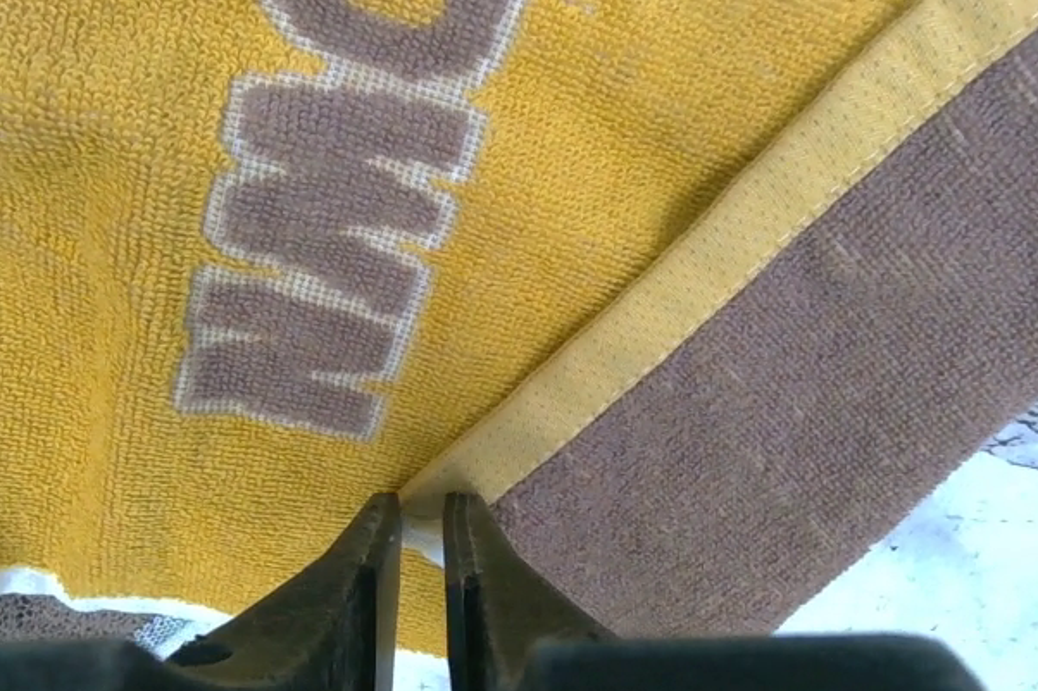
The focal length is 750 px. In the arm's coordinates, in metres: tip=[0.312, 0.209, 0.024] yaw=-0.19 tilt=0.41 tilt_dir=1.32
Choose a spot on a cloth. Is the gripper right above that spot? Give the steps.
Cloth: at (199, 264)
Going straight down, the gripper lands at: (426, 502)
Error right in the image: about -0.035 m
Error up in the image: about 0.051 m
Image right, in the arm's axes = (cos(yaw), sin(yaw)) = (cos(-0.19), sin(-0.19)) = (0.982, -0.189)
Image up, in the arm's axes = (-sin(yaw), cos(yaw)) = (0.189, 0.982)
Move = error right * image right + error up * image up = -0.035 * (0.982, -0.189) + 0.051 * (0.189, 0.982) = (-0.025, 0.057) m
New position = tip + move = (0.312, 0.209) + (-0.025, 0.057) = (0.287, 0.266) m
Length of the move = sqrt((-0.025)^2 + 0.057^2) = 0.062 m
Lined up (within 0.02 m)? 0.062 >= 0.02, so no
